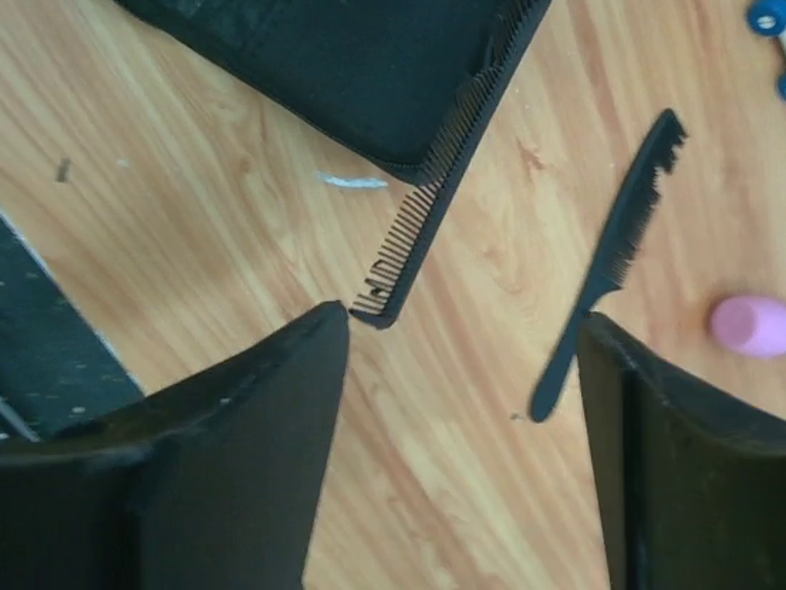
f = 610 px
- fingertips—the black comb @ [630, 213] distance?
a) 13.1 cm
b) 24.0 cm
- b)
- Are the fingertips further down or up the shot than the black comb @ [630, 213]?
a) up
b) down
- b)
